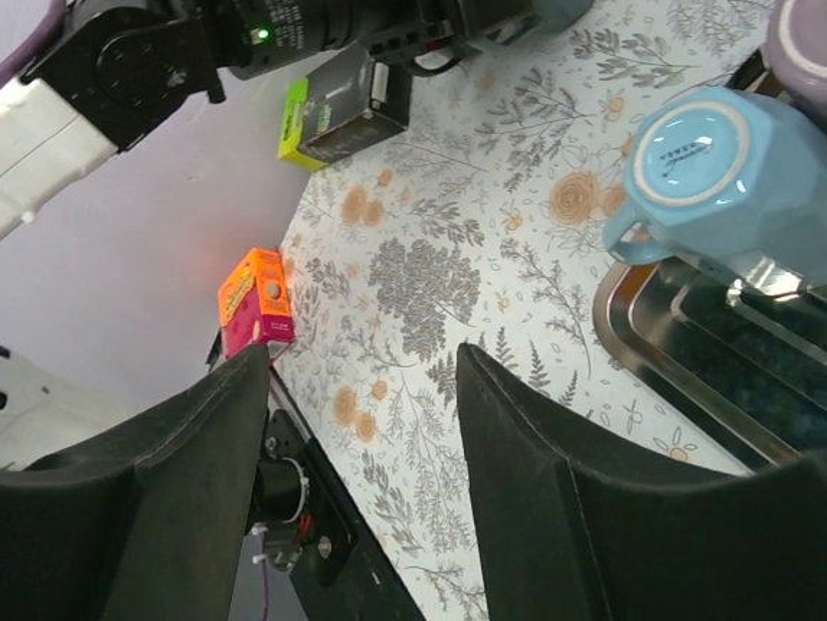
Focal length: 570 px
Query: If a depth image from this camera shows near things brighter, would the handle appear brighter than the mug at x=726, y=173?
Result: No
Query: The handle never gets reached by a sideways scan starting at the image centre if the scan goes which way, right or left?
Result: Left
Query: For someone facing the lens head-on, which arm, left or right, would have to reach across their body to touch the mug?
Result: Right
